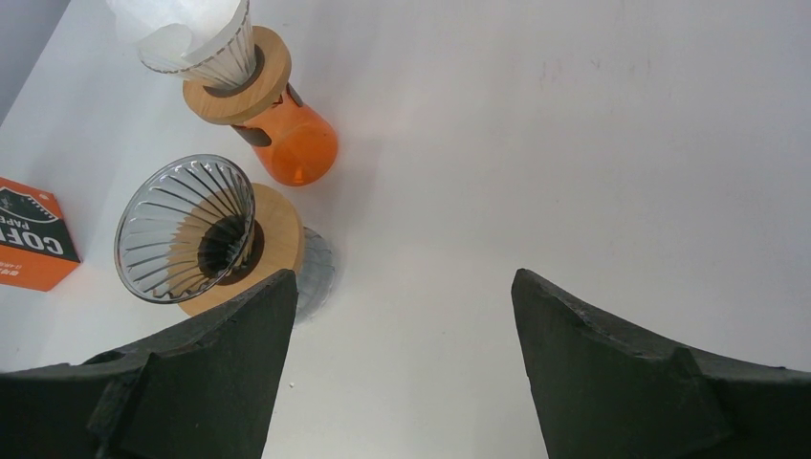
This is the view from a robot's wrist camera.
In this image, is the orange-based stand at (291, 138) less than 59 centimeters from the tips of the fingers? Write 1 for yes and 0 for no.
1

